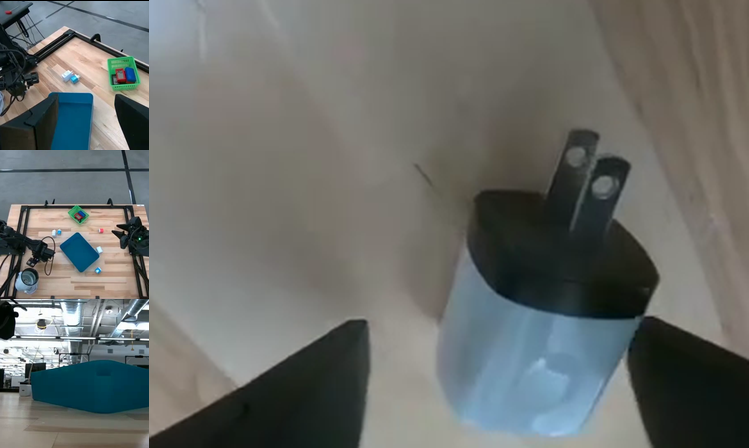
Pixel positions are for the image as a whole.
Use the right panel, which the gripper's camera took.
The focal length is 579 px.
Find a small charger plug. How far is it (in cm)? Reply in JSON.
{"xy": [538, 326], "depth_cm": 9.2}
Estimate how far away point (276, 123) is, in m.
0.095
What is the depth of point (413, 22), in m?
0.093
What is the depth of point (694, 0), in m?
0.104
